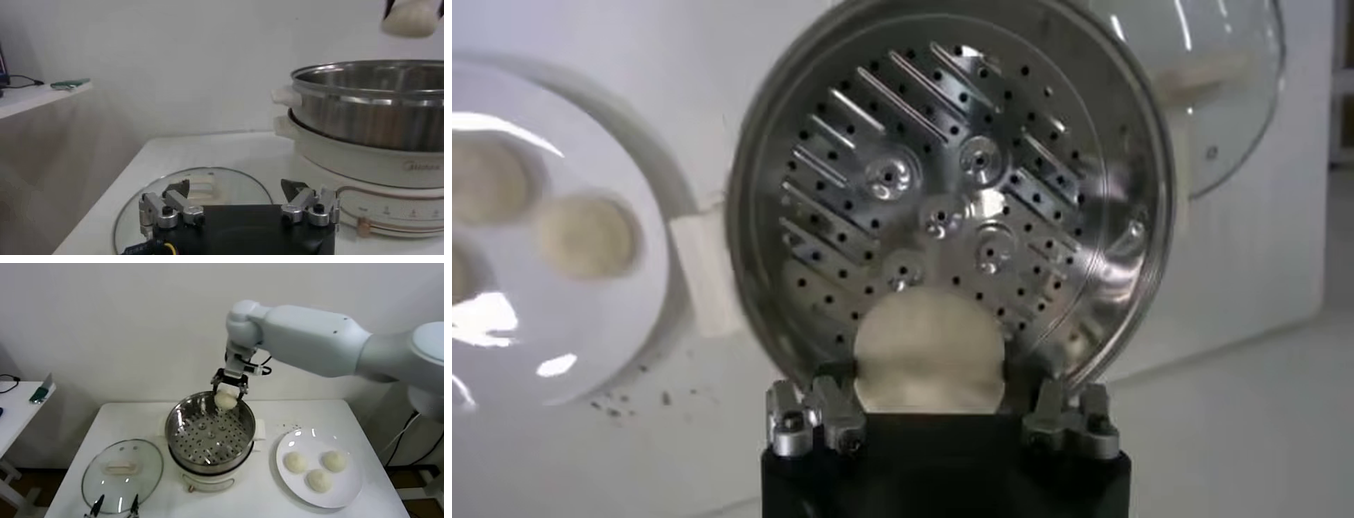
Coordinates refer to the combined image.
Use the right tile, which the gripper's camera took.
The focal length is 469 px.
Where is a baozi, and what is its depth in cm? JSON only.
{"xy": [927, 352], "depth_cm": 22.9}
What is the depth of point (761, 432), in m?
0.542
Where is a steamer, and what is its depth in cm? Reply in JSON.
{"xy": [945, 183], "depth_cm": 35.7}
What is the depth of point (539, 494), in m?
0.507
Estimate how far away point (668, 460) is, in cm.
52.7
